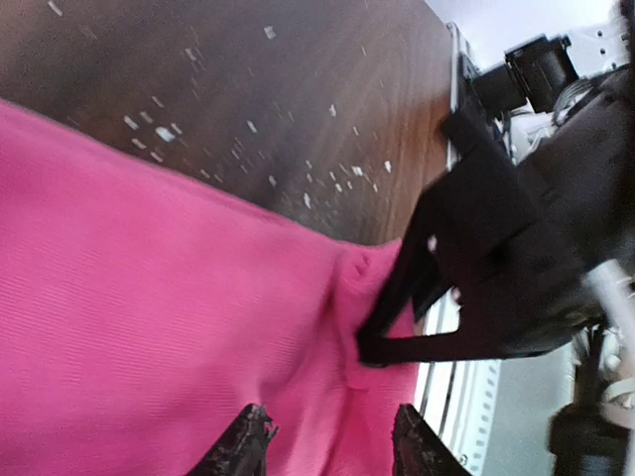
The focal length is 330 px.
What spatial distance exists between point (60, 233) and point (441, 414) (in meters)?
0.235

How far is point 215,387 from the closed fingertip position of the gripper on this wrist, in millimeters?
45

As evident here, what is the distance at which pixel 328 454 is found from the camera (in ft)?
0.444

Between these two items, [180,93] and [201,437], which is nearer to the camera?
[201,437]

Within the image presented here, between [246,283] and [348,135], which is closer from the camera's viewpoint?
[246,283]

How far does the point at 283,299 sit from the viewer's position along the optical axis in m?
0.137

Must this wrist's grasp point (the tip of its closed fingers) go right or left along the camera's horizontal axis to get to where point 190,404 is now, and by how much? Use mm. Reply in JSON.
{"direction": "left", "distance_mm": 49}

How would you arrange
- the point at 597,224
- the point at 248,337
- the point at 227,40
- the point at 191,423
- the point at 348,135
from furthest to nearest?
the point at 348,135 > the point at 227,40 > the point at 248,337 > the point at 191,423 > the point at 597,224

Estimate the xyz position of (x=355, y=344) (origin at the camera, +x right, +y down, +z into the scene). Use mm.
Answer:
(14, 44, 148)

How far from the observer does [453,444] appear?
201 millimetres

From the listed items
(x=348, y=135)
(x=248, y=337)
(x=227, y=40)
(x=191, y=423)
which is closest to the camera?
(x=191, y=423)

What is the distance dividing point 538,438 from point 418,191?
15.02 inches

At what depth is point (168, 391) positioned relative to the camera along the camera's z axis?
97mm

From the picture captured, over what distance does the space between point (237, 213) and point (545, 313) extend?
0.376ft

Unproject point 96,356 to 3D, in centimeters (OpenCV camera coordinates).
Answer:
(-7.2, 3.4, 8.4)

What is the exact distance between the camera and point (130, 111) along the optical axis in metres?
0.112

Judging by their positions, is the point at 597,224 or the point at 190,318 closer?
the point at 597,224

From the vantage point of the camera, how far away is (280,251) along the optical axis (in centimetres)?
14.1

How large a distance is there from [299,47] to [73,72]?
0.448ft

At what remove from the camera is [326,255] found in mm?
155

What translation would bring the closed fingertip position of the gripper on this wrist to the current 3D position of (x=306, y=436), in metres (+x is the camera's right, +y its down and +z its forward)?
(-0.010, 0.029, 0.037)

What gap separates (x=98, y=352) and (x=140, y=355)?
0.014 m

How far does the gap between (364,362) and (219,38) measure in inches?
7.04

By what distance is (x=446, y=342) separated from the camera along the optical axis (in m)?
0.103

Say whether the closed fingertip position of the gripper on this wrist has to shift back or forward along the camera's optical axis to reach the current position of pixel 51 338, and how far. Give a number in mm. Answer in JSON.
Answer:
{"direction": "back", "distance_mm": 18}

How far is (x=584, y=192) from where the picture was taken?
7.3 cm

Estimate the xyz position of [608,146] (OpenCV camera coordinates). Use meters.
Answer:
(0.079, -0.029, 0.067)
